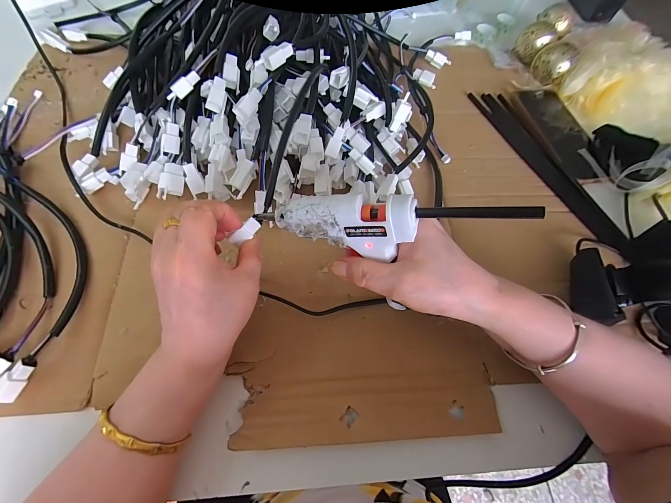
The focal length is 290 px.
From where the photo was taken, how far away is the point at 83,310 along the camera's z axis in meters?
0.27

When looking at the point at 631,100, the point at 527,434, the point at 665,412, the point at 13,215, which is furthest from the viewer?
the point at 631,100

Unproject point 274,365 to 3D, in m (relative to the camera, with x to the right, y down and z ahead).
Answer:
(-0.054, 0.101, 0.261)

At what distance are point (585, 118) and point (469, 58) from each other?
0.649ft

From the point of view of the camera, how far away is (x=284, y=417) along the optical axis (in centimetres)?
23.9

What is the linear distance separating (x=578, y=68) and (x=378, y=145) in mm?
344

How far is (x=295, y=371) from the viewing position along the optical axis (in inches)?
10.31

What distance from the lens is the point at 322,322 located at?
280 mm

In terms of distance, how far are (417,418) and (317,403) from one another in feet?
0.28

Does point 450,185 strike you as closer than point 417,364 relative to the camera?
No

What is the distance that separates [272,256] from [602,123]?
1.669 feet

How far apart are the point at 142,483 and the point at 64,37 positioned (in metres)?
0.58

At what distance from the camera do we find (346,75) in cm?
31.5

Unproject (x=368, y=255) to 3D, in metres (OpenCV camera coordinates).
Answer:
(0.024, 0.003, 0.213)

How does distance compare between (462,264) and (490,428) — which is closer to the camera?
(462,264)

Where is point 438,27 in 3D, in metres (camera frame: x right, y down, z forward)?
(0.189, -0.410, 0.539)

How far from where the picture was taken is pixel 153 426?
193mm

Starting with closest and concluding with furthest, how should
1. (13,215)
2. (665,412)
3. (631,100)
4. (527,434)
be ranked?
(665,412)
(527,434)
(13,215)
(631,100)

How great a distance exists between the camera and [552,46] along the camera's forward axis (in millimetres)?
449

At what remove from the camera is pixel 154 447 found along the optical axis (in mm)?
193

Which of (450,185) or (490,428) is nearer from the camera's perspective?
(490,428)

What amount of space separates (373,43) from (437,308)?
0.45m

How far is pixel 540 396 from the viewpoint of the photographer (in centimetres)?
26.3
